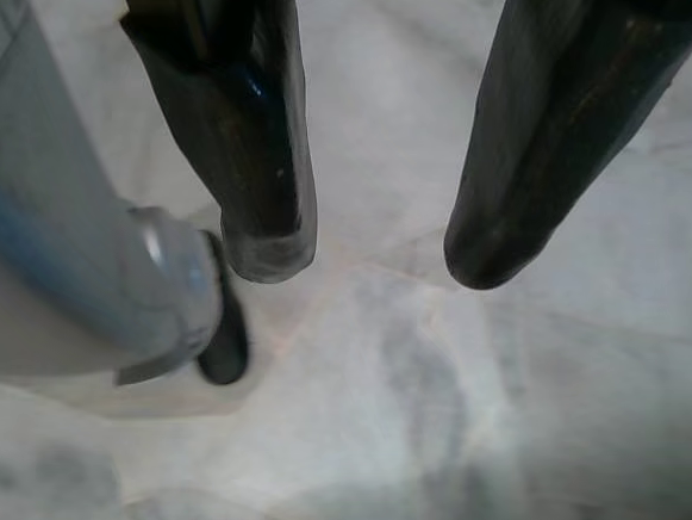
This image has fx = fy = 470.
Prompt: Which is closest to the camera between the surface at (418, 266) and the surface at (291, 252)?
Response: the surface at (291, 252)

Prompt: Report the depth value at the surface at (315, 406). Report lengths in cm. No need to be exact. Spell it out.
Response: fifty-seven centimetres

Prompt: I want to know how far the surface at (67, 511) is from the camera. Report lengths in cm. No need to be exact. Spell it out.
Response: fifty-three centimetres

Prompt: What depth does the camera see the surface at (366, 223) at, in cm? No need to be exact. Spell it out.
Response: sixty-two centimetres

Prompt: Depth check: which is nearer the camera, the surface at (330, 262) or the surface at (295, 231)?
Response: the surface at (295, 231)

